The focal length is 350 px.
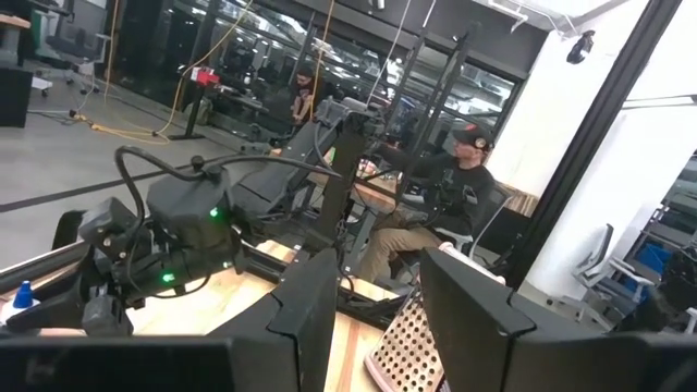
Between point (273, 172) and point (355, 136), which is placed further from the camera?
point (355, 136)

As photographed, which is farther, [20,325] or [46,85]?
[46,85]

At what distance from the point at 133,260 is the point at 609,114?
0.750 m

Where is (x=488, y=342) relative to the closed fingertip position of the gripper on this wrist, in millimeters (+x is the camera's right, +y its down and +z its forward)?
(16, 8, -44)

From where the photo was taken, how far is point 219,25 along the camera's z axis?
14.765ft

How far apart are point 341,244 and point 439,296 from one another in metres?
0.663

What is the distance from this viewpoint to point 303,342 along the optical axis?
0.198ft

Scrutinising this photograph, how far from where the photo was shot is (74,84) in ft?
15.376

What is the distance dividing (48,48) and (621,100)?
208.92 inches

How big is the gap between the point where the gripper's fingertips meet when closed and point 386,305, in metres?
0.679

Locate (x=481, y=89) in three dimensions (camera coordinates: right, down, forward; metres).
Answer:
(1.567, -1.309, 4.195)

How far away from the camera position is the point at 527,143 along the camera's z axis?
12.935ft

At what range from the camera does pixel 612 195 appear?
369.6 centimetres

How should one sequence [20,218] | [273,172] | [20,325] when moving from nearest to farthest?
[20,325] < [273,172] < [20,218]

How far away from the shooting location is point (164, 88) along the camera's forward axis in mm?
4827

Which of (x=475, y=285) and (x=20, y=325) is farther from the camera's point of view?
(x=20, y=325)

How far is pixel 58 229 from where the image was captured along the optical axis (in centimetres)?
63.7

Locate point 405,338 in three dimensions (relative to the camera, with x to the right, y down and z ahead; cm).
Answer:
(8.7, 22.0, 55.9)

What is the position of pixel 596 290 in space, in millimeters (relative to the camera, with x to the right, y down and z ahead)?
(2719, 1005, 3864)

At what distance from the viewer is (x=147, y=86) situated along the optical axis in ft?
15.967

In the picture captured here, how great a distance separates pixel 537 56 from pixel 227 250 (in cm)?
447.3

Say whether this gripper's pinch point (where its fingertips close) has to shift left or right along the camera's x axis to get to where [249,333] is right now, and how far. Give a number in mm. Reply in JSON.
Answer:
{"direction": "left", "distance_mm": 27}

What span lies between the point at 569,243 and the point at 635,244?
0.610 m

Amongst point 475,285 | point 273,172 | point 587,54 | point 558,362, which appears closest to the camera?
point 558,362

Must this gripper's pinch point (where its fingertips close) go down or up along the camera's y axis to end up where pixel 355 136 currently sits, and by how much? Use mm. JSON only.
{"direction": "up", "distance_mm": 123}

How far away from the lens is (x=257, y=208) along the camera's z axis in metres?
0.406
